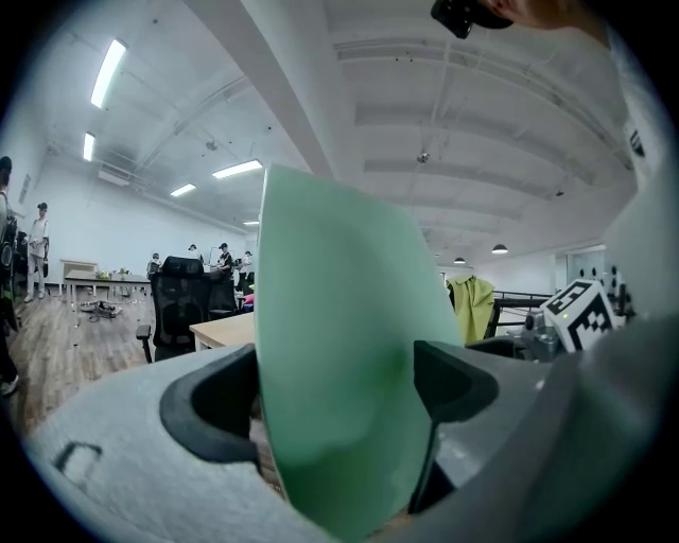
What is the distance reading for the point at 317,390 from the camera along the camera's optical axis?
8.3 cm

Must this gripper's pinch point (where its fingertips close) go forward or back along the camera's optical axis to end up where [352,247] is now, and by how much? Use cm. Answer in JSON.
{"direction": "forward", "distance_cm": 2.2}

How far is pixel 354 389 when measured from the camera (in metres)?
0.093

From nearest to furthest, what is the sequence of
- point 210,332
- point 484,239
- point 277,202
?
point 277,202 → point 210,332 → point 484,239

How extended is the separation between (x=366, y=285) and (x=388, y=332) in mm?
41

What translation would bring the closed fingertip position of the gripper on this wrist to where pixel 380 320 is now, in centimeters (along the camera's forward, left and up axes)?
(0.7, -2.3, 1.2)

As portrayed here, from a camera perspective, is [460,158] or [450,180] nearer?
[460,158]

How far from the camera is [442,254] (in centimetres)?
692.4

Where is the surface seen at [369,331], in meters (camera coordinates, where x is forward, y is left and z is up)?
(0.110, -0.022, -0.047)

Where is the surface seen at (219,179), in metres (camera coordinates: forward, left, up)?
(3.562, 3.397, 2.466)

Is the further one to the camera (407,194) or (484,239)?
(484,239)

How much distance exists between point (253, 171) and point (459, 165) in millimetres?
4964

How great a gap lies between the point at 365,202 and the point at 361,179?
425.9 centimetres

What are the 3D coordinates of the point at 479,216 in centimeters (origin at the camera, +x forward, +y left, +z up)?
(436.0, -481.8, 172.8)

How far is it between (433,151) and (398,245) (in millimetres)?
3707

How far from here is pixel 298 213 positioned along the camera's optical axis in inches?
4.90

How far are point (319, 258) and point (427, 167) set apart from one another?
4.202 m

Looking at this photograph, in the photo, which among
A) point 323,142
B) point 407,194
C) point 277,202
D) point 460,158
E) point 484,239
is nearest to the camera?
point 277,202

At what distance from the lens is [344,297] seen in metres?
0.113

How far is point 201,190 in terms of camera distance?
12.699 ft

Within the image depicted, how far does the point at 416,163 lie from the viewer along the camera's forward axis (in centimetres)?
294.9

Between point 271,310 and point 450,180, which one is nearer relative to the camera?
point 271,310

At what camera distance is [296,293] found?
0.102m

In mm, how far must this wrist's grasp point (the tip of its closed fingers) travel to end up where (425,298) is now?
89

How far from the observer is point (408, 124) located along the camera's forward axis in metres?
1.918

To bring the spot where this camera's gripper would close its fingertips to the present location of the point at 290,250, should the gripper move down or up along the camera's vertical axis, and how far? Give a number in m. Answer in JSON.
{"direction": "up", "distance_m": 0.065}

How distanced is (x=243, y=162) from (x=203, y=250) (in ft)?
13.961
